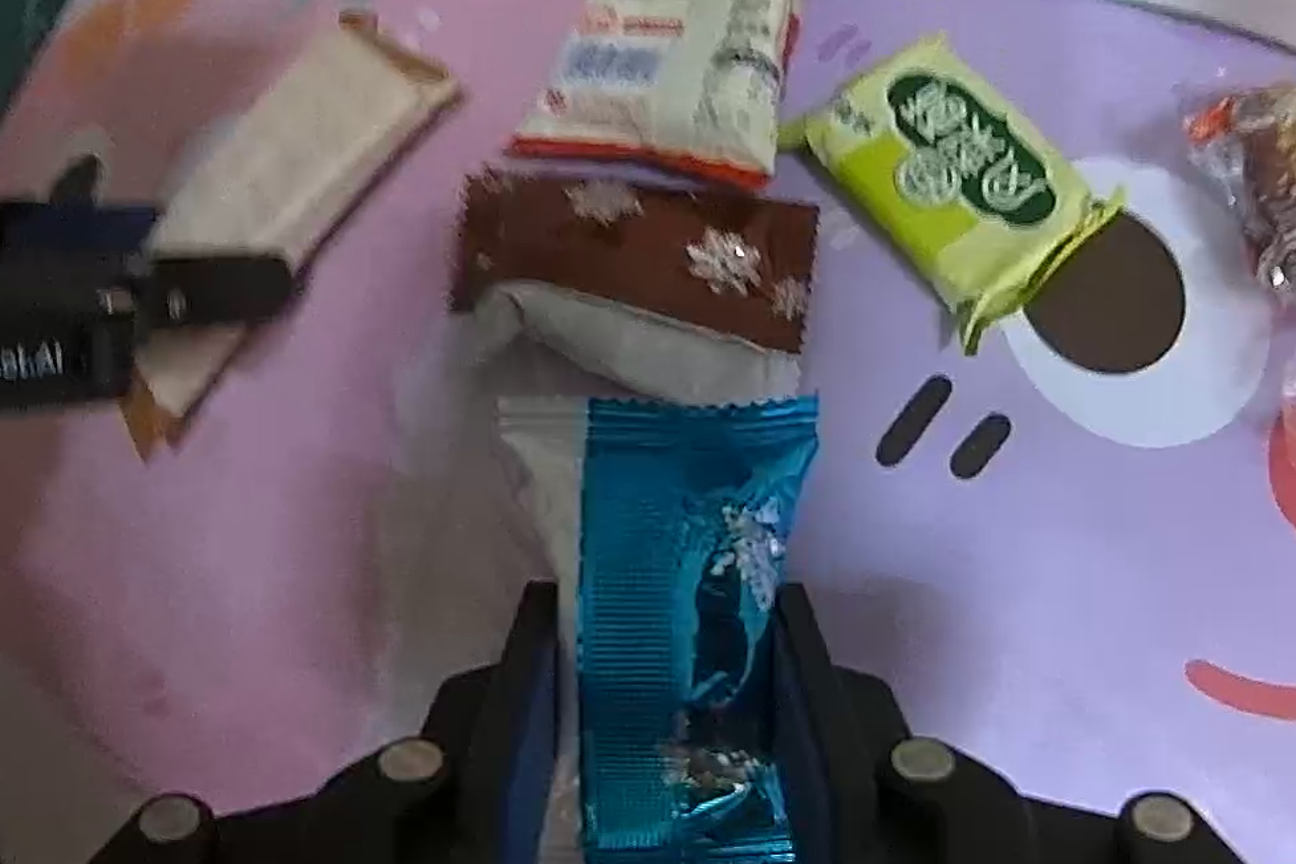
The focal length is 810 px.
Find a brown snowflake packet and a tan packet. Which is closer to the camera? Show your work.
Brown snowflake packet: pixel (677, 292), depth ≈ 17.8 cm
Tan packet: pixel (353, 101), depth ≈ 21.7 cm
Compare the depths: 17.8 < 21.7
Closer to the camera: brown snowflake packet
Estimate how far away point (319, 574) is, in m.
0.194
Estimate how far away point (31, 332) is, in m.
0.121
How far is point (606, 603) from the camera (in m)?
0.110
